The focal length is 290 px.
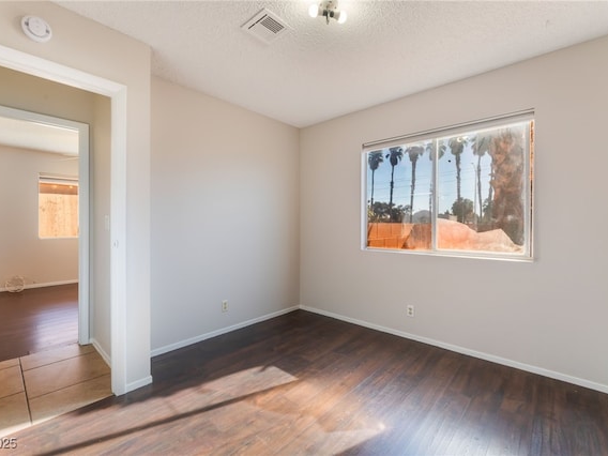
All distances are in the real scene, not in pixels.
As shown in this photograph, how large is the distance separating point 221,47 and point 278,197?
1.97m

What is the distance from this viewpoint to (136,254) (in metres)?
2.12

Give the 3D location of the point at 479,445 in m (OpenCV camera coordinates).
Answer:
(0.99, 1.24, 1.67)

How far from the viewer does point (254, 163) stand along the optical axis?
360 cm

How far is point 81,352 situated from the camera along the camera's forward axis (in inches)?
108

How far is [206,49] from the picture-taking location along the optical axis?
89.8 inches

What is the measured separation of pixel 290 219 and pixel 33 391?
9.86 feet

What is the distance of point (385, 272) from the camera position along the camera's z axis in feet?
11.0

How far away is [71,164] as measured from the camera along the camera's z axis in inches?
228

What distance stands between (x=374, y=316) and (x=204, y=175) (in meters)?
2.52

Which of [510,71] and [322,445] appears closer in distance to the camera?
[322,445]

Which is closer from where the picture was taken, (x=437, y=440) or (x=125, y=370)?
(x=437, y=440)

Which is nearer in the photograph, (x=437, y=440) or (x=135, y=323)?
(x=437, y=440)

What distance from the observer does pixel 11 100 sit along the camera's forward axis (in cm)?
248

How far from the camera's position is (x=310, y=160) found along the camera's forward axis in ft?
13.4

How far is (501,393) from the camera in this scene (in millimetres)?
2158

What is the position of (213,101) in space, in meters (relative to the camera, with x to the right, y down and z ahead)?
(-0.99, -1.39, 3.15)

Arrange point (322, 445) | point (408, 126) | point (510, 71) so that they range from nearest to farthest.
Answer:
point (322, 445), point (510, 71), point (408, 126)

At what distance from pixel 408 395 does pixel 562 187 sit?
2007 millimetres

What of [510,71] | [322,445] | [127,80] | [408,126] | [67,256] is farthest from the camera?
[67,256]

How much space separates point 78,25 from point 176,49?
0.62m

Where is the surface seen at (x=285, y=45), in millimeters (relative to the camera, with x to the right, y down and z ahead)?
(-147, -1414, 2244)

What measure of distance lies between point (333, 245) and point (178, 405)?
2.47 meters
